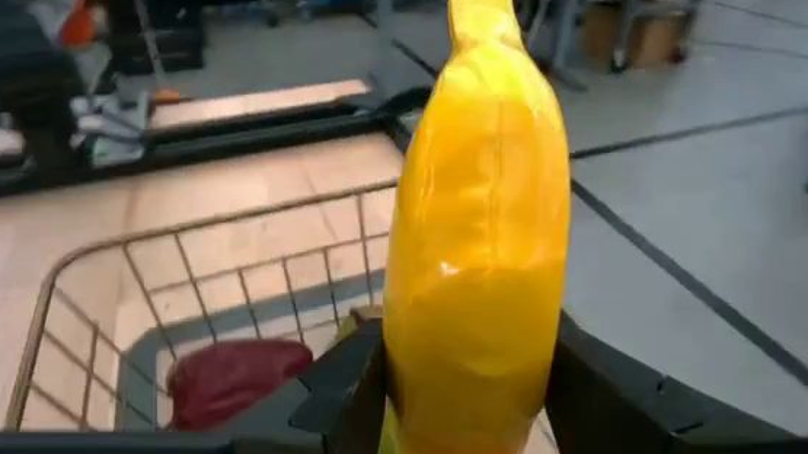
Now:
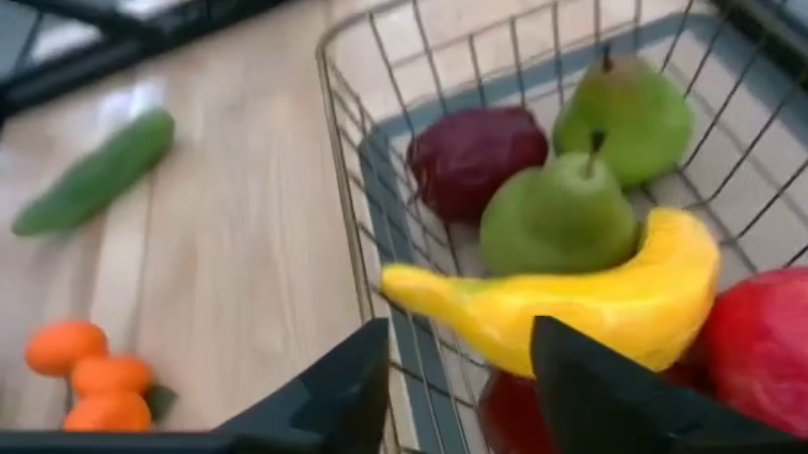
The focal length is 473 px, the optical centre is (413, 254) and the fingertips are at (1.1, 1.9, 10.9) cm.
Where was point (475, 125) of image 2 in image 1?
[242, 357]
